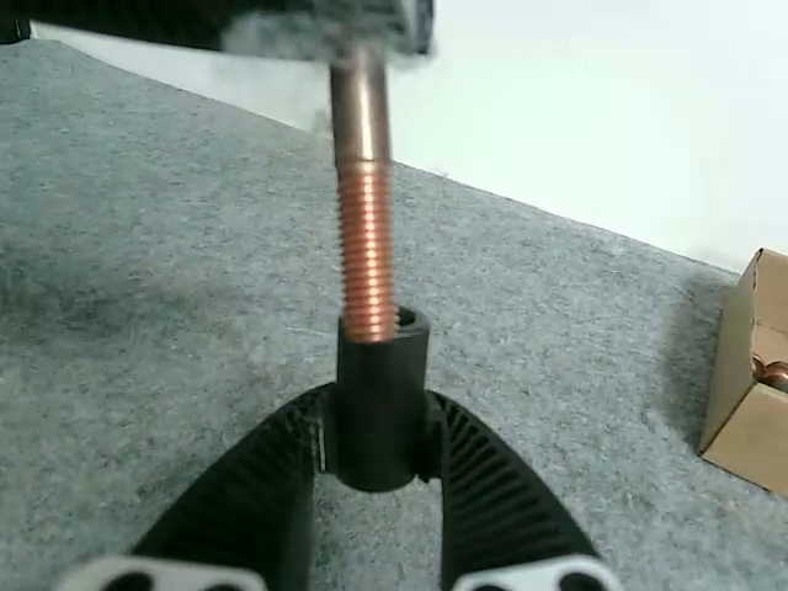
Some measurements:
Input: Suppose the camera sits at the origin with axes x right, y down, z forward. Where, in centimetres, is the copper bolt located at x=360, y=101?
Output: -0.8, -3.2, 9.3
